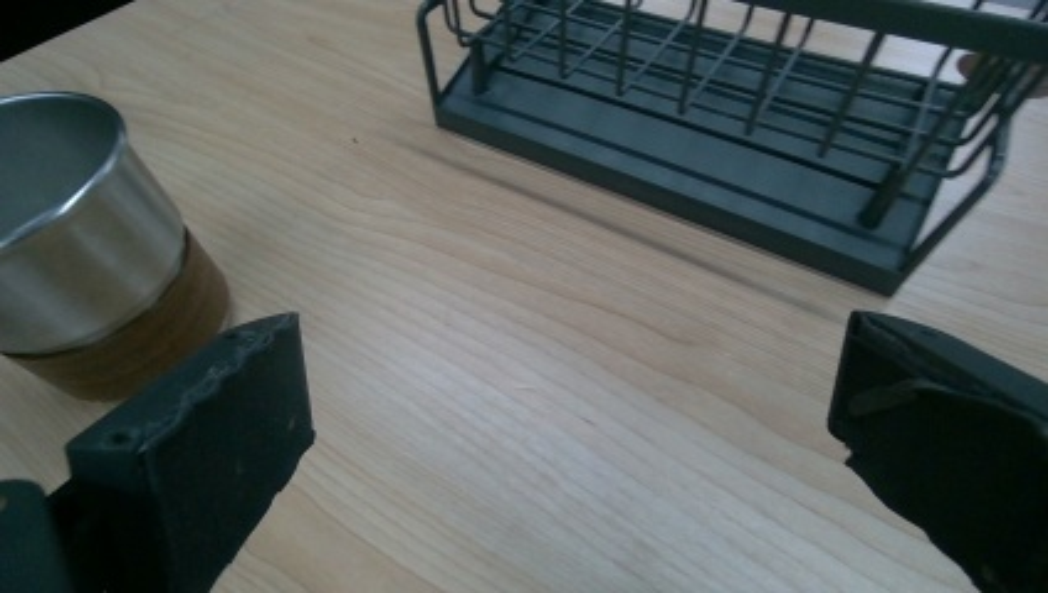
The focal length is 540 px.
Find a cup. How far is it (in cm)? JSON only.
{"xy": [114, 292], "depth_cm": 16.3}
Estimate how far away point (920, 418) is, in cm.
6.9
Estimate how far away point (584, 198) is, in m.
0.25
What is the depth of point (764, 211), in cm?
22.2
